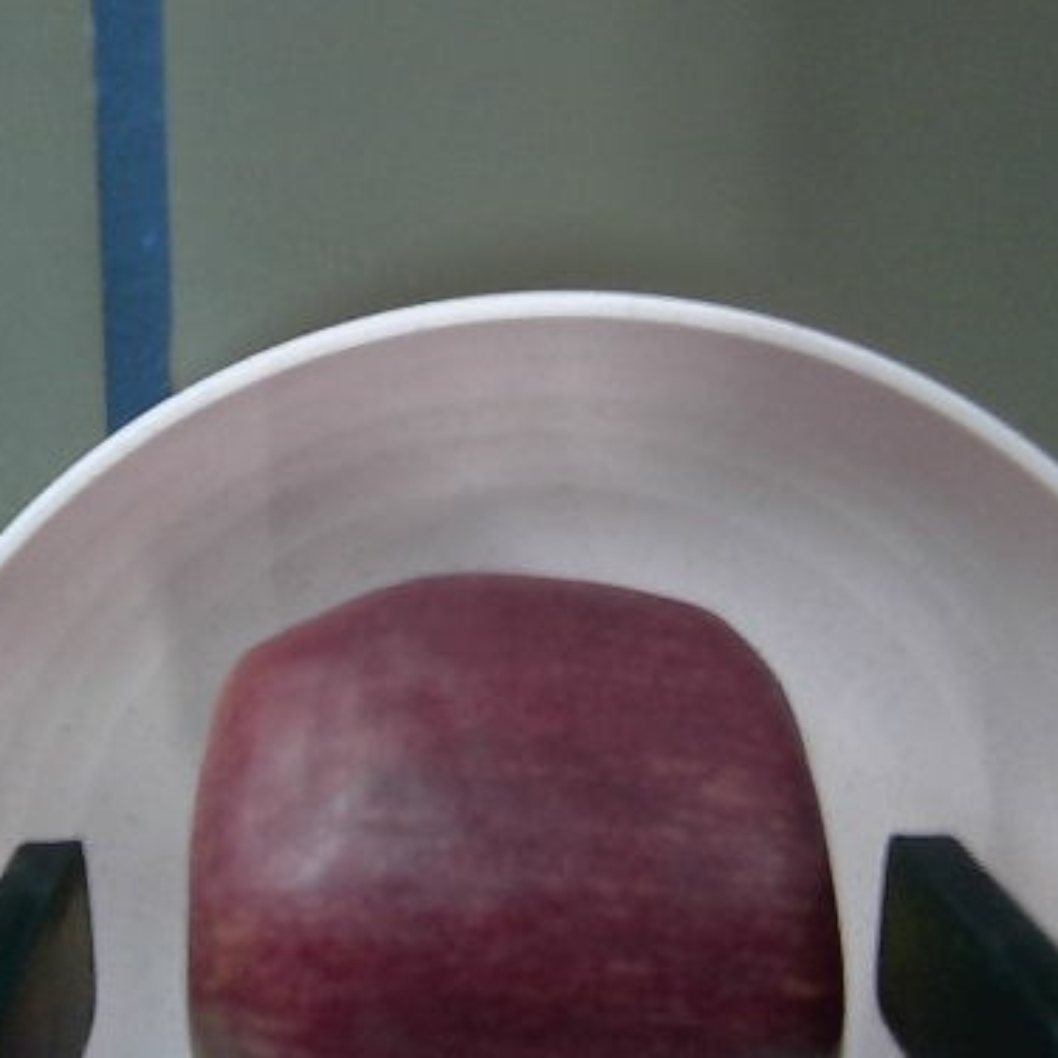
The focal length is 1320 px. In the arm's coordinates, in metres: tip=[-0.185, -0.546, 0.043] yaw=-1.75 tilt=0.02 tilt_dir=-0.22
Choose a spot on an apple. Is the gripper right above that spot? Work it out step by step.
Apple: at (523, 901)
Where the gripper would land: (481, 876)
Gap right in the picture ≈ 0.002 m
Gap up in the picture ≈ 0.014 m
Picture right, in the arm's axes = (cos(yaw), sin(yaw)) = (cos(-1.75), sin(-1.75)) = (-0.178, -0.984)
Picture up, in the arm's axes = (-sin(yaw), cos(yaw)) = (0.984, -0.178)
Move = gap right × picture right + gap up × picture up = 0.002 × (-0.178, -0.984) + 0.014 × (0.984, -0.178) = (0.013, -0.004) m
Target = tip + move = (-0.185, -0.546) + (0.013, -0.004) = (-0.172, -0.550) m
Distance to move = √(0.013² + (-0.004)²) = 0.014 m
Lined up (within 0.02 m)? 0.014 < 0.02, so yes
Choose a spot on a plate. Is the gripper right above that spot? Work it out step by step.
Plate: at (591, 424)
Where the gripper would land: (481, 876)
Gap right in the picture ≈ 0.016 m
Gap up in the picture ≈ 0.052 m
Picture right, in the arm's axes = (cos(yaw), sin(yaw)) = (cos(-1.75), sin(-1.75)) = (-0.178, -0.984)
Picture up, in the arm's axes = (-sin(yaw), cos(yaw)) = (0.984, -0.178)
Move = gap right × picture right + gap up × picture up = 0.016 × (-0.178, -0.984) + 0.052 × (0.984, -0.178) = (0.048, -0.025) m
Target = tip + move = (-0.185, -0.546) + (0.048, -0.025) = (-0.137, -0.571) m
Distance to move = √(0.048² + (-0.025)²) = 0.054 m
Lined up (within 0.02 m)? 0.054 ≥ 0.02, so no
